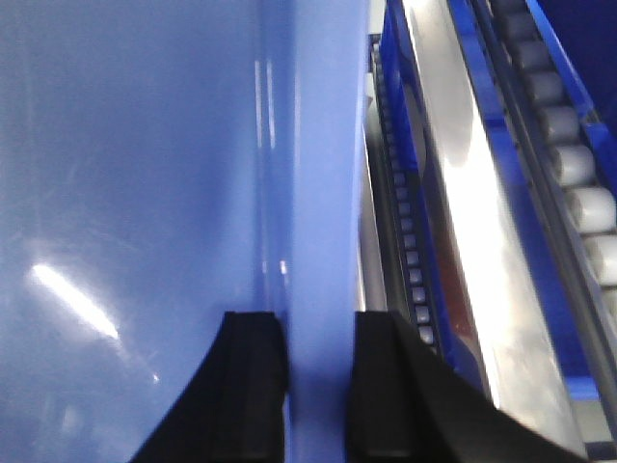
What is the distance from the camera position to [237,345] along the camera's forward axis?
9.5 cm

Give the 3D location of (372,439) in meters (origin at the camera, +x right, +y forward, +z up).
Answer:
(0.010, 0.076, -0.035)

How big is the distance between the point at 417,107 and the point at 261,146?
196 millimetres

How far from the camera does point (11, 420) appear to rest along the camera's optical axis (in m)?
0.198

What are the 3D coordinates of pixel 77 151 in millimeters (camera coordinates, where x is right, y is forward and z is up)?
(-90, 189, 25)

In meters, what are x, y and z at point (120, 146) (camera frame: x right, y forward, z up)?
(-0.074, 0.189, 0.027)

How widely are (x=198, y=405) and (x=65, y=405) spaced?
15.1 cm

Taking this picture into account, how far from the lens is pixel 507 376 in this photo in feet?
0.772

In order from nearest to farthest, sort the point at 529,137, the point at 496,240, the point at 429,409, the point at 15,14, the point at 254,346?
the point at 429,409, the point at 254,346, the point at 15,14, the point at 496,240, the point at 529,137

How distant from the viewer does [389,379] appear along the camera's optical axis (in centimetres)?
8.9

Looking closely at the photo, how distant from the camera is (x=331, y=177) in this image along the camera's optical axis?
0.085m

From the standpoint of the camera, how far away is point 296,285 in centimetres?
9.0

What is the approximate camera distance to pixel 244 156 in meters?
0.180

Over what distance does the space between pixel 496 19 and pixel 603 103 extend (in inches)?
4.75

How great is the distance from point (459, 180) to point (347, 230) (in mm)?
218

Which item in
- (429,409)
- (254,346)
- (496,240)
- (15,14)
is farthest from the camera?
(496,240)

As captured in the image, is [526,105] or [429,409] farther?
[526,105]

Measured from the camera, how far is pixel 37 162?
0.618 ft

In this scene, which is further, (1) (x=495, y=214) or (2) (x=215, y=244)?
(1) (x=495, y=214)

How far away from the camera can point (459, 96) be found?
324 mm

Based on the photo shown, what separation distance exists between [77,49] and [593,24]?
0.321 metres

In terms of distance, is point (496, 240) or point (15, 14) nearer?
point (15, 14)

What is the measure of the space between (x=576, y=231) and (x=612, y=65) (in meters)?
0.110
